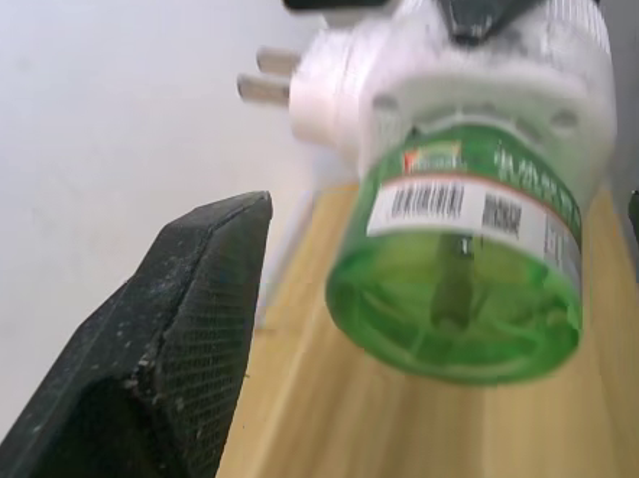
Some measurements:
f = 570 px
How far should the jaws open to grab the green liquid bottle (meters)? Answer in JSON.
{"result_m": 0.039}
